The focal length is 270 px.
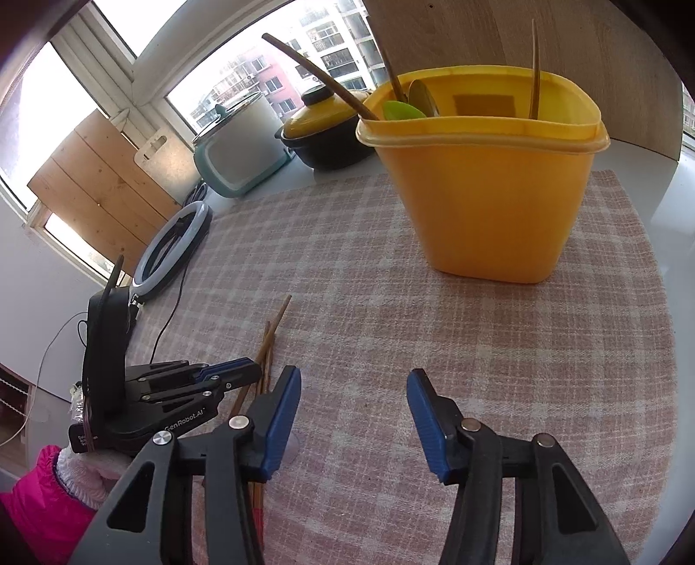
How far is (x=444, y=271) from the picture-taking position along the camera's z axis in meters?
0.22

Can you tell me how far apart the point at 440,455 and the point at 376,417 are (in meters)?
0.12

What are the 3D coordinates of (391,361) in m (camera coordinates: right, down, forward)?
(0.032, 0.046, 0.202)

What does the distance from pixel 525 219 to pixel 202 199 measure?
2.342ft

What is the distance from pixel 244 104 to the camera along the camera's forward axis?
346 mm

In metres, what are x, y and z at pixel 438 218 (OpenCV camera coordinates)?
(0.056, -0.053, 0.157)

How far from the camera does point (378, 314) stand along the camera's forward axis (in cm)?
22.6

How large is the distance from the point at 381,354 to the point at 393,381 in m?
0.03

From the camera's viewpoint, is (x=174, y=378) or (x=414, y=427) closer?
(x=414, y=427)

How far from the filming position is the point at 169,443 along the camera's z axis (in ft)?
0.20

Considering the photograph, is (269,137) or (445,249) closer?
(445,249)

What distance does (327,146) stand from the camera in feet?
1.07

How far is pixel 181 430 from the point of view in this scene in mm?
139

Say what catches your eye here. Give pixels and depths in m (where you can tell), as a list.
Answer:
- yellow tub (491, 209): 0.127 m
- chopsticks (272, 335): 0.260 m
- green spoon (402, 111): 0.146 m
- pink sleeve (39, 491)

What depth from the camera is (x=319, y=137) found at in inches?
12.13

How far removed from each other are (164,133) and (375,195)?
0.69 m

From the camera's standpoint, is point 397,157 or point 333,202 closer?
point 397,157

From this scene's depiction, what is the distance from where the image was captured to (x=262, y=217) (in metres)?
0.38
